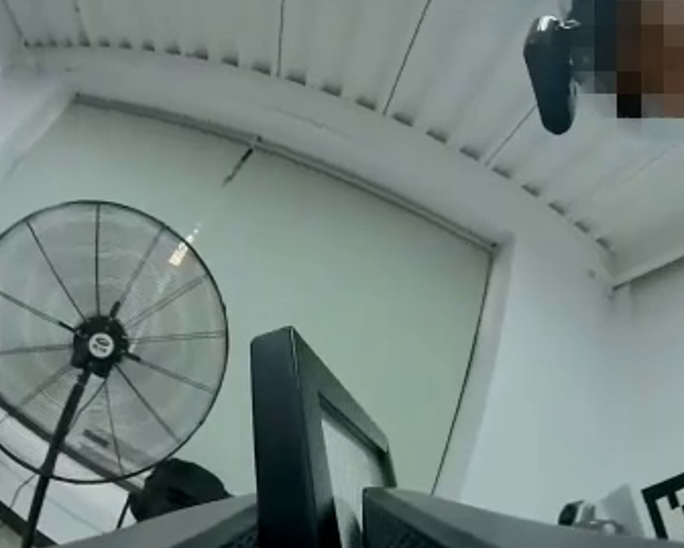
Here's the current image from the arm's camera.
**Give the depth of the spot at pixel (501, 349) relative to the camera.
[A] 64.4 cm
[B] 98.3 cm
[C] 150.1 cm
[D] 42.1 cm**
[C]

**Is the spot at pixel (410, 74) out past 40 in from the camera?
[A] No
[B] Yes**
[B]

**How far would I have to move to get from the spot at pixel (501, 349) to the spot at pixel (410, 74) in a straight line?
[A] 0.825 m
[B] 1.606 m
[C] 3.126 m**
[B]

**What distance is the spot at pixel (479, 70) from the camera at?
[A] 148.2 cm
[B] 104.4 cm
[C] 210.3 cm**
[A]

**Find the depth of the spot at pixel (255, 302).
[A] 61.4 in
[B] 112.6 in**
[A]

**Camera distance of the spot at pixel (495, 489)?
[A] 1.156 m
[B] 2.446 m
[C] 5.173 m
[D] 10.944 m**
[A]

